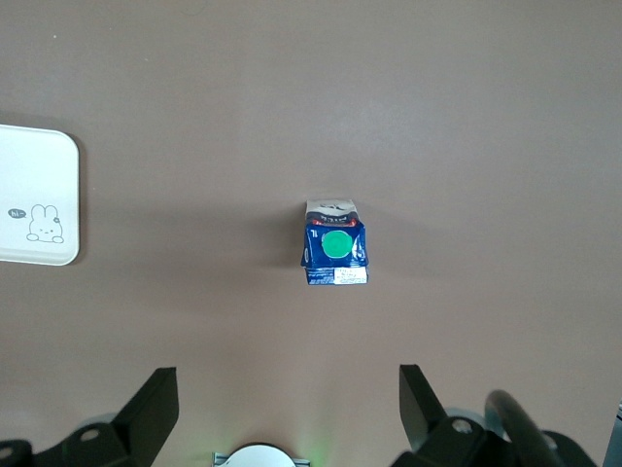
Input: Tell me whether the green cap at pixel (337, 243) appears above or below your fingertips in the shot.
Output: above
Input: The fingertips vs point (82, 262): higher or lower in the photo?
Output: lower
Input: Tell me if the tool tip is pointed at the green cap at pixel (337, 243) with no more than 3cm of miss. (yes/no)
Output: no
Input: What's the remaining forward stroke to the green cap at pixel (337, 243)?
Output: 30.2cm
